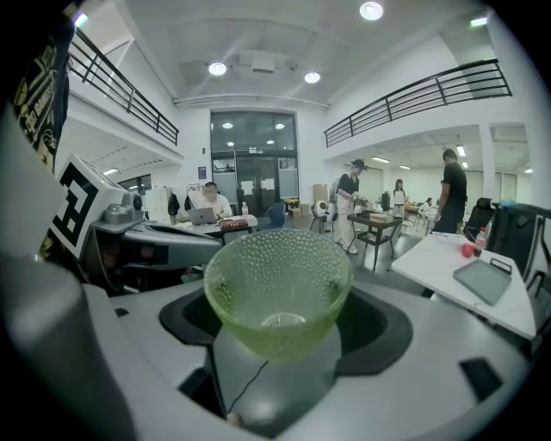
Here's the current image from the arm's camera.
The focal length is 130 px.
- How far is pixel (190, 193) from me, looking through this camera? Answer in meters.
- 4.004 meters
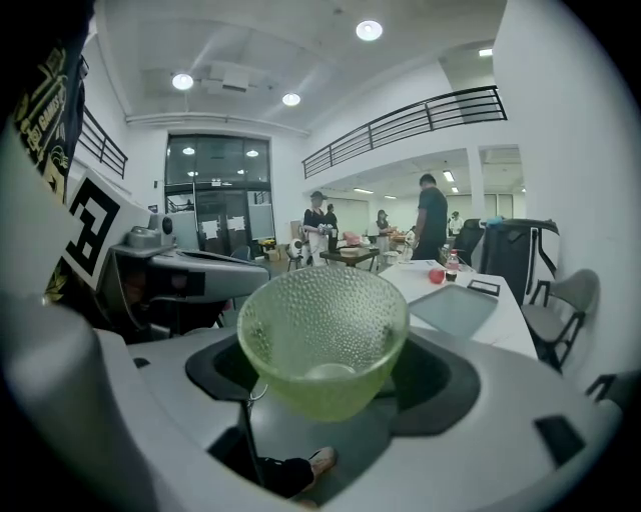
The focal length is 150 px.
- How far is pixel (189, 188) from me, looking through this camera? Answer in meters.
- 3.461 meters
